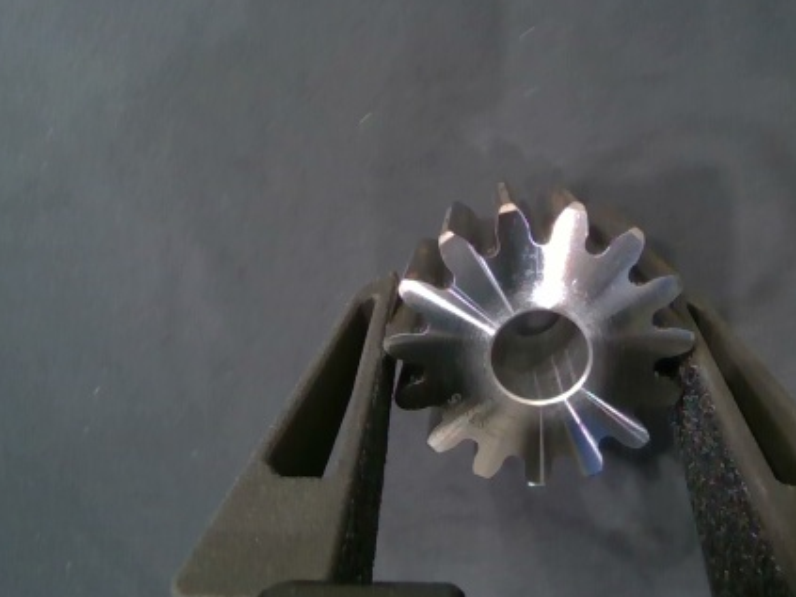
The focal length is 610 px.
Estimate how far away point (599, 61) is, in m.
0.146
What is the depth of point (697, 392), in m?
0.095
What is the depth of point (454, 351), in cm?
10.0
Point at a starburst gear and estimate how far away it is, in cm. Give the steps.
Location: (576, 353)
Opposite edges: (411, 278), (662, 404)
Apparent size = √((662 − 411)² + (404 − 278)²) = 281 px
Real size ≈ 4.7 cm
Distance = focal length × real size / apparent size = 610 × 4.7 / 281 = 10.2 cm
